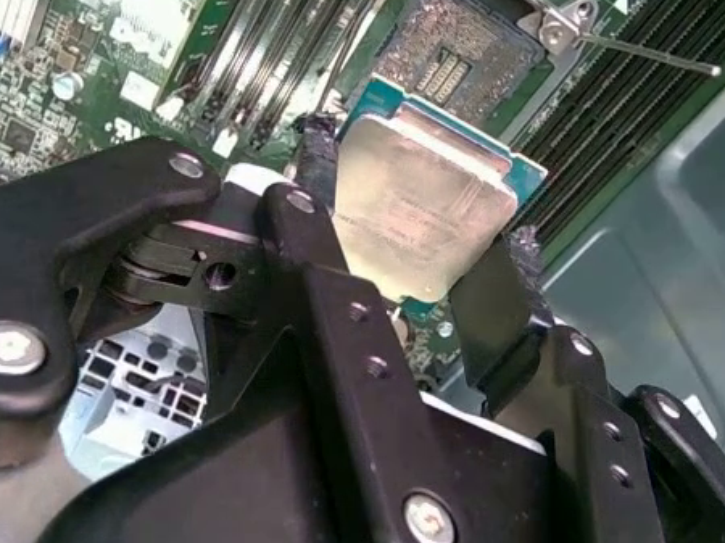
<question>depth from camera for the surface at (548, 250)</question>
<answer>approximately 0.280 m</answer>
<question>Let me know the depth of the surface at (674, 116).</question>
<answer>approximately 0.243 m</answer>
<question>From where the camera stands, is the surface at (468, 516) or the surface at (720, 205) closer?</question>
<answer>the surface at (468, 516)</answer>
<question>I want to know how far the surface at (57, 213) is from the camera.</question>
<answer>approximately 0.080 m</answer>
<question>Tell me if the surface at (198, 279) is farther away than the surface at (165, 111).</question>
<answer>no</answer>
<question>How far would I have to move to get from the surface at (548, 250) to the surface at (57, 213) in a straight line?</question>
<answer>approximately 0.233 m</answer>
